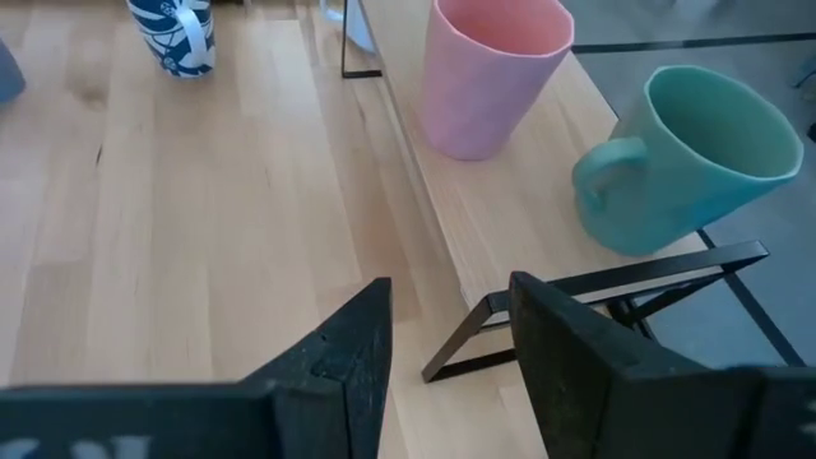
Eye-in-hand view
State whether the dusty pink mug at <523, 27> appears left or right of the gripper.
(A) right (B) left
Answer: (A) right
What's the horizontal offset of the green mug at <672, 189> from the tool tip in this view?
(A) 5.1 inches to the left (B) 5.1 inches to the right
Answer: (B) 5.1 inches to the right
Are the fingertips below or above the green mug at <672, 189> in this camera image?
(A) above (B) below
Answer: (B) below
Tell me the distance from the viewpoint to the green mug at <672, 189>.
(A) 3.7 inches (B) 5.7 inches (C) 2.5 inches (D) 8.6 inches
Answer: (D) 8.6 inches
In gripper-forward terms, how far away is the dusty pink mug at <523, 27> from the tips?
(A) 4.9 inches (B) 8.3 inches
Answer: (B) 8.3 inches
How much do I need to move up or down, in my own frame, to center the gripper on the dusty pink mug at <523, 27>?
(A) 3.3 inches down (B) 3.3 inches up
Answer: (B) 3.3 inches up
